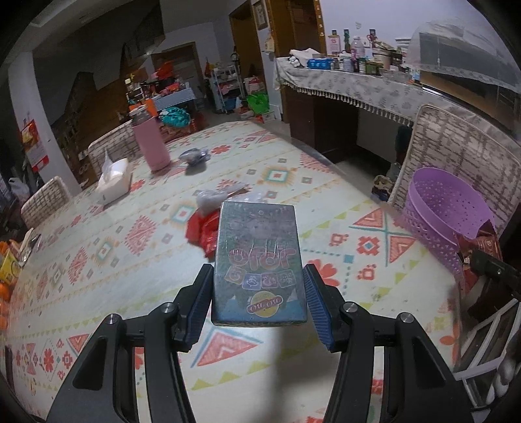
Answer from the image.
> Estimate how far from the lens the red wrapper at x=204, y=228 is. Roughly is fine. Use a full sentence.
The camera is separated from the red wrapper at x=204, y=228 by 27cm.
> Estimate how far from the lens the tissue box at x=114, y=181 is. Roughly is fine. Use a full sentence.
The camera is separated from the tissue box at x=114, y=181 by 41cm.
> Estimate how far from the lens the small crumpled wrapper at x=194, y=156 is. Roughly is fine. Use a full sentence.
The camera is separated from the small crumpled wrapper at x=194, y=156 by 43cm.
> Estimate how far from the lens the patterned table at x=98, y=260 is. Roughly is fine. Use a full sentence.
The camera is separated from the patterned table at x=98, y=260 by 29cm.
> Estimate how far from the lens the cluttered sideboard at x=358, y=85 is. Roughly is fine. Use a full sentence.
The camera is separated from the cluttered sideboard at x=358, y=85 by 83cm.
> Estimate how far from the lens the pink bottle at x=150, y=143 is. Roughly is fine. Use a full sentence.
The camera is separated from the pink bottle at x=150, y=143 by 45cm.
